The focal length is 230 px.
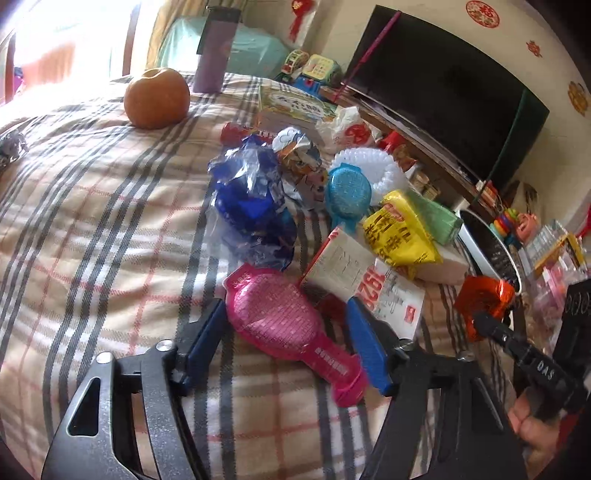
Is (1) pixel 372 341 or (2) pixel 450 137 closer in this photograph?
(1) pixel 372 341

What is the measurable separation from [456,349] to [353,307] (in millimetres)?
158

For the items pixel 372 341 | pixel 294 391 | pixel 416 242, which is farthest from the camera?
pixel 416 242

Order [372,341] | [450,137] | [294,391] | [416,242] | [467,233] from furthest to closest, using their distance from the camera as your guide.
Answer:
[450,137] → [467,233] → [416,242] → [294,391] → [372,341]

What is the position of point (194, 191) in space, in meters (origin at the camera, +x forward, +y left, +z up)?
(0.175, 0.074, 0.043)

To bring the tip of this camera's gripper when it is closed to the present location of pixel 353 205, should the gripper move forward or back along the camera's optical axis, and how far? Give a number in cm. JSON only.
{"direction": "forward", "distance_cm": 5.0}

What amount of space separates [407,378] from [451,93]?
4.777 ft

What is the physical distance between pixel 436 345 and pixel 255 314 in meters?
0.155

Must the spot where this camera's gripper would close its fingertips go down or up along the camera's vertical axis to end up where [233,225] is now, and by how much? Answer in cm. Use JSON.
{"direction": "up", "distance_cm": 4.4}

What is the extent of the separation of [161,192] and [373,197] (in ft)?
0.589

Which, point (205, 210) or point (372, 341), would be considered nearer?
point (372, 341)

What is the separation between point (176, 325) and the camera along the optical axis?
10.6 centimetres

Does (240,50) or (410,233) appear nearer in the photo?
(410,233)

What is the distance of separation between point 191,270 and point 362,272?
0.104 m

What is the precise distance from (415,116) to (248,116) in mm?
1230

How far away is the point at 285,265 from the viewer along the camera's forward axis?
13.2 cm

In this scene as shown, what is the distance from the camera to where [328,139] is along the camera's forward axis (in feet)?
0.953

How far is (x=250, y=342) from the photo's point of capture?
0.107 meters

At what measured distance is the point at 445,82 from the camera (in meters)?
0.795

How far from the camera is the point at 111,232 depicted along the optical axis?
12.7cm

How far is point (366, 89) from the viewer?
1.167 m

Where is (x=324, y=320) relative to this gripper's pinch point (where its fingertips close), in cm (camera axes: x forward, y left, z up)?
(0.9, -2.6, -1.5)

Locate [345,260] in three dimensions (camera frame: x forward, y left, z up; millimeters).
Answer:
(129, -36, -10)

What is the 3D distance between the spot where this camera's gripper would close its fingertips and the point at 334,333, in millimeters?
41

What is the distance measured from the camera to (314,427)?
0.303ft

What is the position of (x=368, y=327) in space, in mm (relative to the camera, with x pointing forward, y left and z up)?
(85, -35, -35)

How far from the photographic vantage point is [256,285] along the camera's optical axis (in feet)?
0.370
